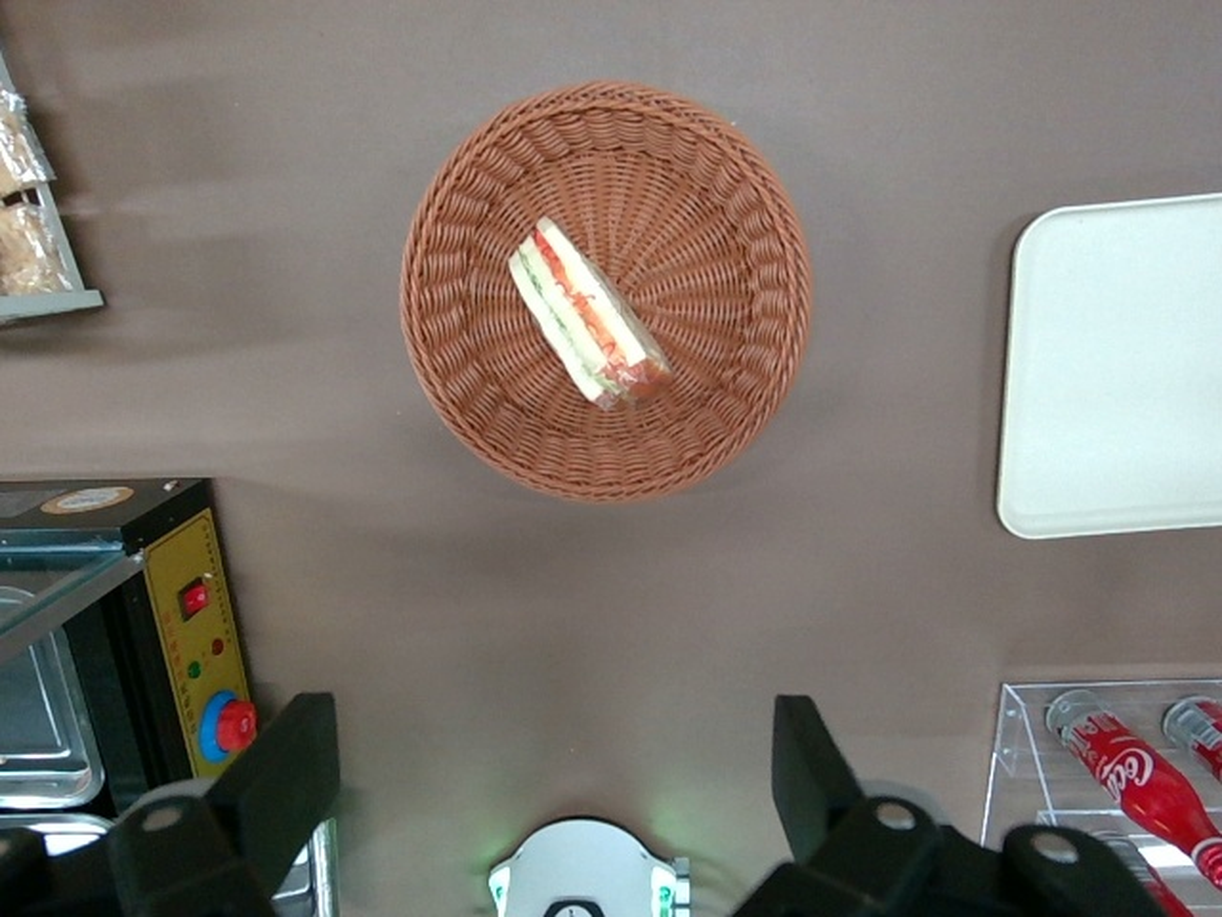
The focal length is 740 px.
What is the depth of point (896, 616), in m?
0.65
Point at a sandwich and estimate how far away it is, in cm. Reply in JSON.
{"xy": [583, 316], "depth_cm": 48.8}
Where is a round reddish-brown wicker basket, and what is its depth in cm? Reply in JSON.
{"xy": [478, 404], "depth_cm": 57.6}
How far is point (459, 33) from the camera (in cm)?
52.6
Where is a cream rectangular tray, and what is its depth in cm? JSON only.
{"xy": [1117, 363], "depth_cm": 58.1}
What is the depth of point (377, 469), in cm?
62.6
